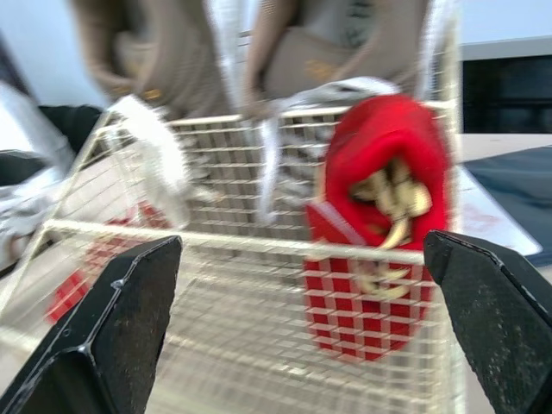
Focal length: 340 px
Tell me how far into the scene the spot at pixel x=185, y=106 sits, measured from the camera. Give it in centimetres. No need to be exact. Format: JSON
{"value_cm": 23}

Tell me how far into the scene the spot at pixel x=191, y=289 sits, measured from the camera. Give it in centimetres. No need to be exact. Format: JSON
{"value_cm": 33}

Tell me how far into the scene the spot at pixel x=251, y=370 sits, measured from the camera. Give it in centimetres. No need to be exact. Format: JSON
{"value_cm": 26}

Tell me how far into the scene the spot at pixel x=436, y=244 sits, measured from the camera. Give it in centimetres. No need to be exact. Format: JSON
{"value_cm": 10}

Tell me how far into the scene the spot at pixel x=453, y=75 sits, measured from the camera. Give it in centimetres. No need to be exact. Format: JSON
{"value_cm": 16}

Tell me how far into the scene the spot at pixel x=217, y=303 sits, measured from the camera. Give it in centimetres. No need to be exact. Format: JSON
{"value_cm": 31}

